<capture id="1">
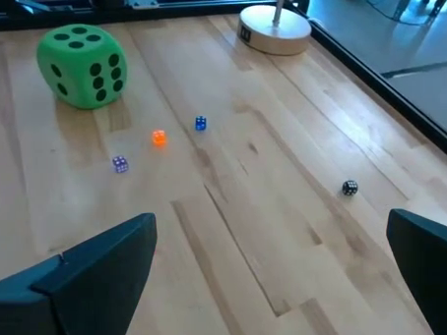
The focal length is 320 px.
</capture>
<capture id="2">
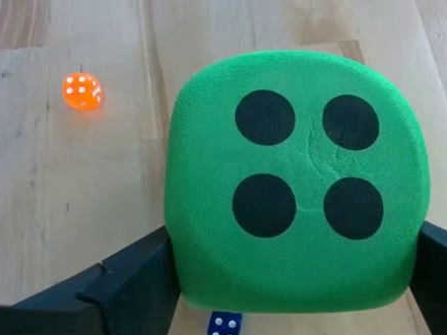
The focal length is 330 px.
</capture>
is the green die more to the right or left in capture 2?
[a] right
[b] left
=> a
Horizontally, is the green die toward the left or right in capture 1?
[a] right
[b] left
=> b
